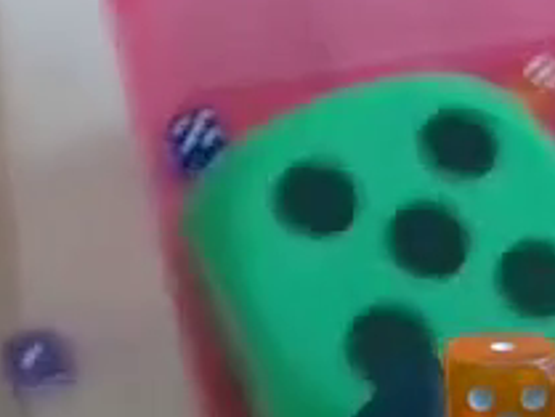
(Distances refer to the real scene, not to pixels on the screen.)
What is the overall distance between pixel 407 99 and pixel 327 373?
0.06 meters

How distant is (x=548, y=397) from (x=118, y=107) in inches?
7.78

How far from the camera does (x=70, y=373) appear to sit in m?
0.23

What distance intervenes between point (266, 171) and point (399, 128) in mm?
29

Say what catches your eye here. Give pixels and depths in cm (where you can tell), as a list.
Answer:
- green foam die [415,221]: 17.0 cm
- small clear orange die [503,410]

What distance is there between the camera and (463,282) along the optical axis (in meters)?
0.17

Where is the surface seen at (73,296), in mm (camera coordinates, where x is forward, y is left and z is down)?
(244, 53, 24)

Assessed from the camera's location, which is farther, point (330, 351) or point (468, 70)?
point (468, 70)

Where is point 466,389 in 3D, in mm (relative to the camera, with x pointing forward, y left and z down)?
(96, -21, 21)

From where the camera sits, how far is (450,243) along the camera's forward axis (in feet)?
0.55

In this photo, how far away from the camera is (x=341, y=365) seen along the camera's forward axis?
0.16m

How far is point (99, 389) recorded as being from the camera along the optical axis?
0.767ft

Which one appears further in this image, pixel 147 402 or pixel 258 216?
pixel 147 402

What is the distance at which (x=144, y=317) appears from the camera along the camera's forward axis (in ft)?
0.80

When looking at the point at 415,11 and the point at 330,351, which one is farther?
the point at 415,11

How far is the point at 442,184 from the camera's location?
0.17 m

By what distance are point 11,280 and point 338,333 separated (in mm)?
117

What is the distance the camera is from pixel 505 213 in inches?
6.73
